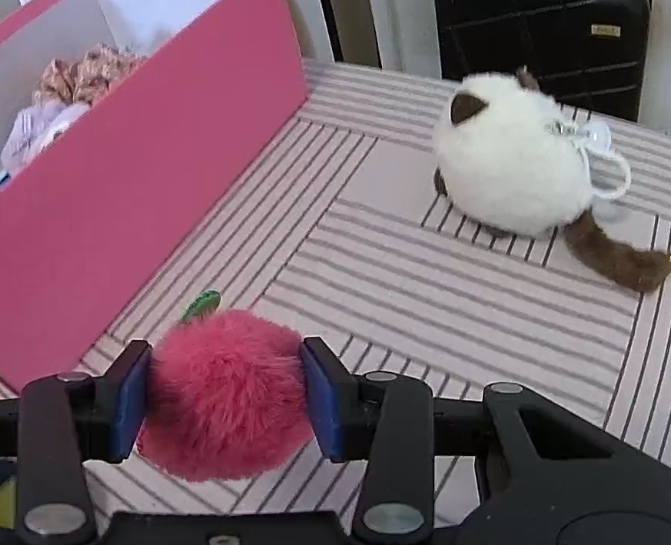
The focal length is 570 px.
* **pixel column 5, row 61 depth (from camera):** 14.6 inches
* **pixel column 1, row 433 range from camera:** 3.1 inches
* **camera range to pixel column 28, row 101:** 15.8 inches
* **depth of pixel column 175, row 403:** 4.9 inches
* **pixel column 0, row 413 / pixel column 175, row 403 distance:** 1.9 inches
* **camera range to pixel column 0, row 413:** 3.2 inches
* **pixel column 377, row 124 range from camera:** 14.6 inches
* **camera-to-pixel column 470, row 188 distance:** 10.8 inches
